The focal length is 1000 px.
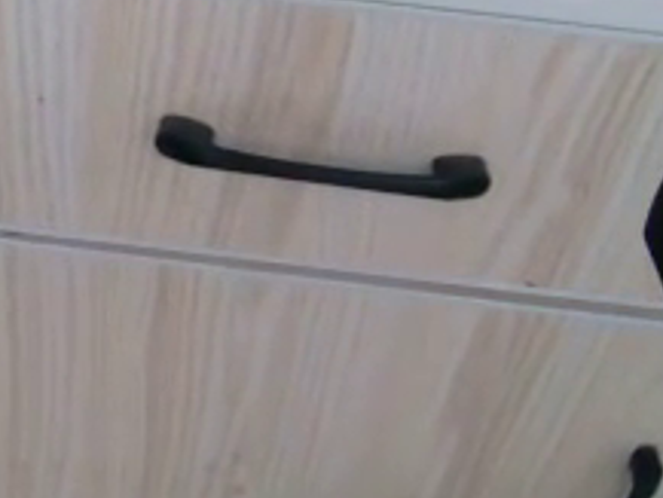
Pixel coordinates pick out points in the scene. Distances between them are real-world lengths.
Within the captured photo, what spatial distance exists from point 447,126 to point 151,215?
0.132m

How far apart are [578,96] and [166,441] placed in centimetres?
28.6

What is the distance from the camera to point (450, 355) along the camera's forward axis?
0.502 metres

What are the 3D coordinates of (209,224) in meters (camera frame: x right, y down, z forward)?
(-0.053, -0.010, 0.444)

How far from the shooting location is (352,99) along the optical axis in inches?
15.84

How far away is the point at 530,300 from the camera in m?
0.478

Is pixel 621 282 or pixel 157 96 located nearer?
pixel 157 96

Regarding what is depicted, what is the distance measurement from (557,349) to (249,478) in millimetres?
187

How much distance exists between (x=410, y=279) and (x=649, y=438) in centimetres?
16.9

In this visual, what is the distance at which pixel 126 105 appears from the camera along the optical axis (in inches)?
15.87

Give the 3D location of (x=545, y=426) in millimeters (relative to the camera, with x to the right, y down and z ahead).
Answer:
(109, 91, 536)

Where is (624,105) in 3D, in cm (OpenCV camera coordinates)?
(11.3, -5.5, 40.7)

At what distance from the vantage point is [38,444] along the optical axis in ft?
1.813

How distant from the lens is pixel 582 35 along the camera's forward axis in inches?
15.20

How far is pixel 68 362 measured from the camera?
506 mm

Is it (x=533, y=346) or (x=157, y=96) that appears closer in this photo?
(x=157, y=96)

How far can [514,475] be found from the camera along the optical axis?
0.564 m

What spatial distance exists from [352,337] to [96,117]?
16.7cm

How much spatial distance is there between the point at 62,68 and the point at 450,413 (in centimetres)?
26.7

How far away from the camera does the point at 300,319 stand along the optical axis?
0.485 m

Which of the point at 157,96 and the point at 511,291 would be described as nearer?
the point at 157,96
